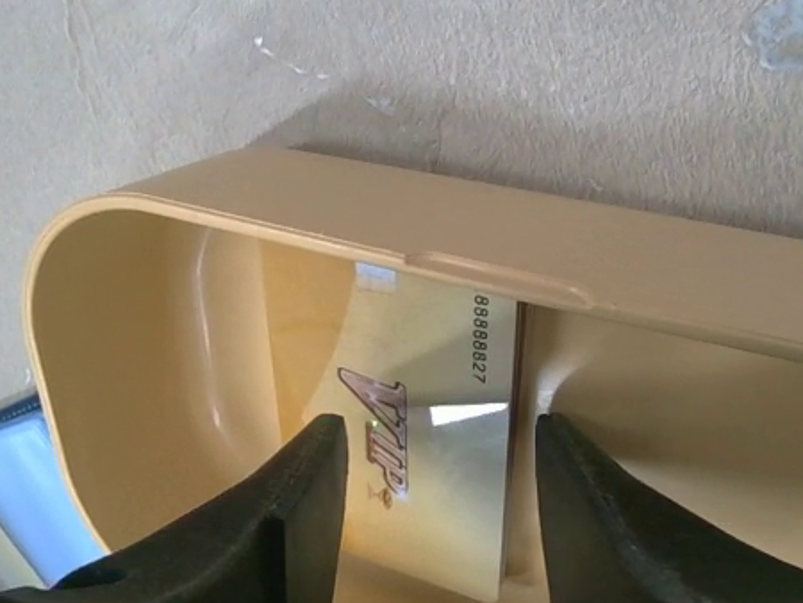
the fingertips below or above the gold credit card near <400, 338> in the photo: below
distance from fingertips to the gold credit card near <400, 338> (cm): 2.0
